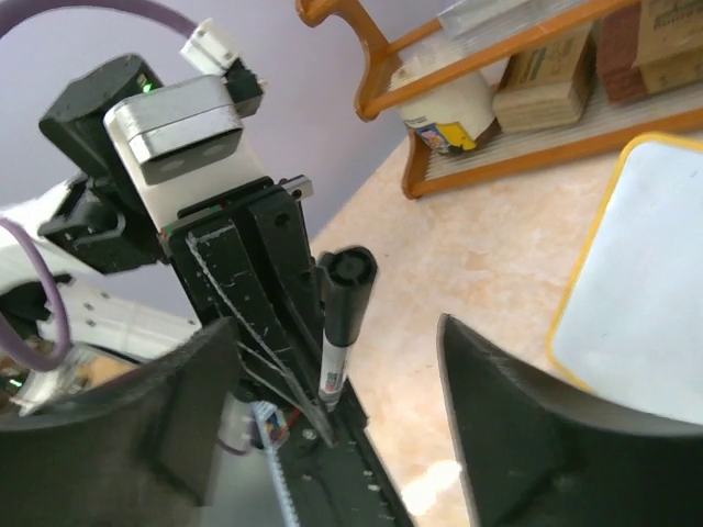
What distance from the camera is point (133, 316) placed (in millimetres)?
484

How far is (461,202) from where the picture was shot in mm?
613

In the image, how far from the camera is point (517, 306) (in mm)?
474

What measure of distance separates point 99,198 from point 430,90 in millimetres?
420

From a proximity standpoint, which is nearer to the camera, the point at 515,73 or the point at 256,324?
the point at 256,324

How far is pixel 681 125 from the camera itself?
0.431m

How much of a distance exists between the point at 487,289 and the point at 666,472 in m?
0.477

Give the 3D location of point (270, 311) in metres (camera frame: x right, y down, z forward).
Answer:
(-0.039, 0.021, 0.207)

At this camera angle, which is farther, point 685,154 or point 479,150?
point 479,150

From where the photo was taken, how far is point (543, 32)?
1.402 ft

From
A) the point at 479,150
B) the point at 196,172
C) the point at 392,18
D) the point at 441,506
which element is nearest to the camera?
the point at 196,172

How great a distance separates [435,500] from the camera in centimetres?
42.7

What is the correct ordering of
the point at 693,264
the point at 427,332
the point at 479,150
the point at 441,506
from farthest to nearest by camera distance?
1. the point at 479,150
2. the point at 427,332
3. the point at 441,506
4. the point at 693,264

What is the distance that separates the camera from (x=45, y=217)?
0.316 m

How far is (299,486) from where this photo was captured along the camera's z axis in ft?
1.754

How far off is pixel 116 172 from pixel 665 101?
1.765 feet

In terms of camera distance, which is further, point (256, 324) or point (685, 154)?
point (685, 154)

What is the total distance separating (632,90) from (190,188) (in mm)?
499

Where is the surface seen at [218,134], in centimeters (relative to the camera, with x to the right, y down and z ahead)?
(-5.1, -5.1, 16.4)

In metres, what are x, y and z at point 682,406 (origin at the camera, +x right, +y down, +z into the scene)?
(0.232, 0.098, 0.298)

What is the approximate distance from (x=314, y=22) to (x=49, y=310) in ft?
1.496

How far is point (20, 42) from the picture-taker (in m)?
0.556

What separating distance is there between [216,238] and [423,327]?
396 mm
